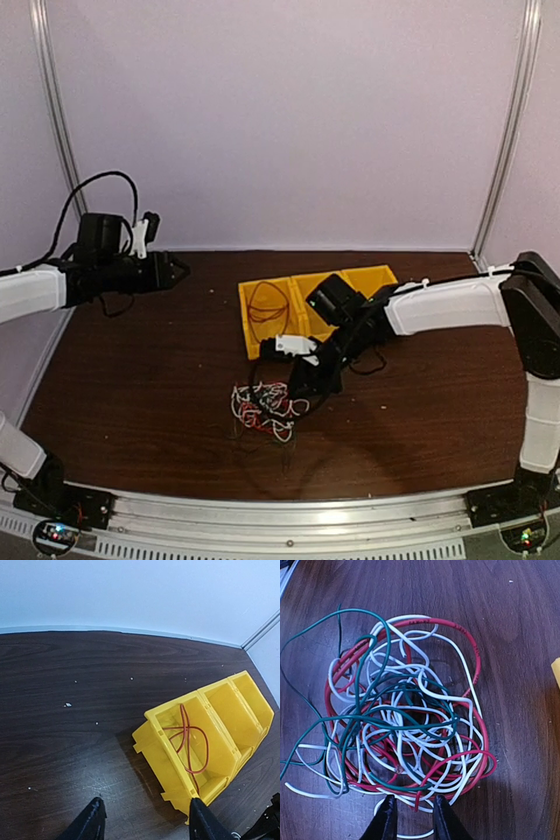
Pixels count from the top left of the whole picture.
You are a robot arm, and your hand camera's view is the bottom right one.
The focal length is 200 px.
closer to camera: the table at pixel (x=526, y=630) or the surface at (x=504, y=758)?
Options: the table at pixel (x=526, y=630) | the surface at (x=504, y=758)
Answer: the surface at (x=504, y=758)
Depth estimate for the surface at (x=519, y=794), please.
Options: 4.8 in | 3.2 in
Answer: 4.8 in
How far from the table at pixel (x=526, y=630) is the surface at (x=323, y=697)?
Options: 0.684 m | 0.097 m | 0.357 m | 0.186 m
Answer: 0.186 m
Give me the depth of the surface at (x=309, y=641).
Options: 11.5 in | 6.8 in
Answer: 6.8 in
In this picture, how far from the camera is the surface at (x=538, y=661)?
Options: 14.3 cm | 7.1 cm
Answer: 14.3 cm
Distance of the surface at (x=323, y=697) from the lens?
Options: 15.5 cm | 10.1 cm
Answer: 15.5 cm
